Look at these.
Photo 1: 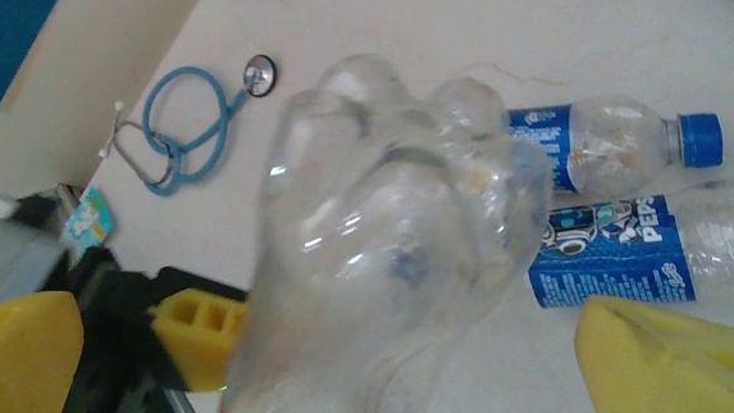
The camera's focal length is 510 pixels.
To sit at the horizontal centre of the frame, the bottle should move left.
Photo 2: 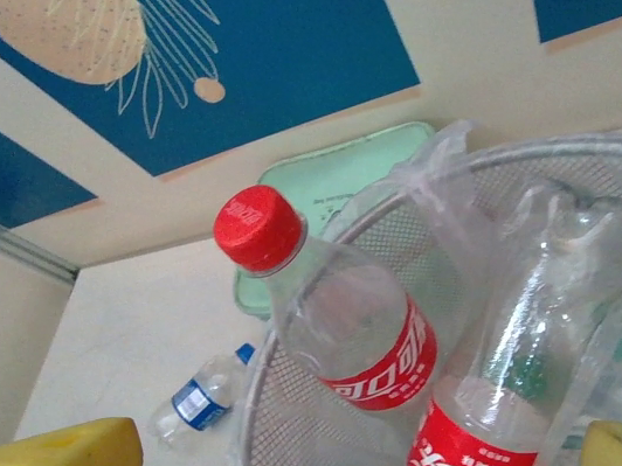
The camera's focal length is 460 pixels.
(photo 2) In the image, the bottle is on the left.
